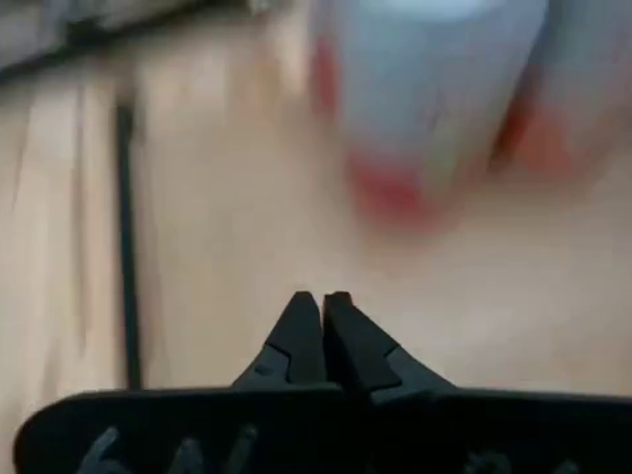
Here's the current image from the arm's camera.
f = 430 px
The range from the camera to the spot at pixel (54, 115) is 52.0 cm.
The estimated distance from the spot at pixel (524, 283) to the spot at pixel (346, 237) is 14.9 cm.
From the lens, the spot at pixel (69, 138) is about 49.4 cm away.
